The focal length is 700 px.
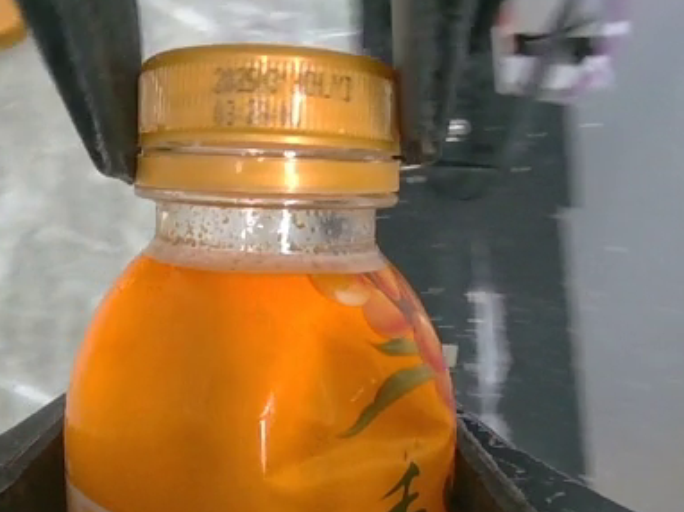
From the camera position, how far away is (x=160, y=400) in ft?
0.28

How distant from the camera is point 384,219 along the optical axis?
1.225 ft

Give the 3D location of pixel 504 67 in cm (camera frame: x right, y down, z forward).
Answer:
(9.3, -10.8, 42.1)

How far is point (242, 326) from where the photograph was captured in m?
0.09

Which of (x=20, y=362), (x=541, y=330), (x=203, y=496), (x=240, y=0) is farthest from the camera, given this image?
(x=240, y=0)

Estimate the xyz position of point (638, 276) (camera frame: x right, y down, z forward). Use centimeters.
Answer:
(16.4, 1.2, 39.8)

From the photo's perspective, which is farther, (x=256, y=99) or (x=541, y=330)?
(x=541, y=330)

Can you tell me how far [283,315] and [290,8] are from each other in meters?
0.35

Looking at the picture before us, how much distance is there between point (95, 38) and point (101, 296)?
25.7 cm

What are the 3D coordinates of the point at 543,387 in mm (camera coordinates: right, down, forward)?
(102, 67, 359)

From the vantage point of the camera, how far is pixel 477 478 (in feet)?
0.31

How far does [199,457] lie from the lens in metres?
0.08

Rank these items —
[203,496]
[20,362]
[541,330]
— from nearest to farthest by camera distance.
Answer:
[203,496]
[20,362]
[541,330]

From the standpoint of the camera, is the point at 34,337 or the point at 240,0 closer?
the point at 34,337

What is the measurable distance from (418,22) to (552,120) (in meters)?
0.35

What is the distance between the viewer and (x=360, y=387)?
0.09 meters

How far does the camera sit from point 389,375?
3.70 inches

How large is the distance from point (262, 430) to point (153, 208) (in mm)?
277

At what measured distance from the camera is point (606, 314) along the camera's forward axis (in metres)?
0.38

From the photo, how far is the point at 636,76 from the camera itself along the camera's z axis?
17.76 inches

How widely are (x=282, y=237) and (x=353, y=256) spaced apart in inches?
0.45

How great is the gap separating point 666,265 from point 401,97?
356 millimetres
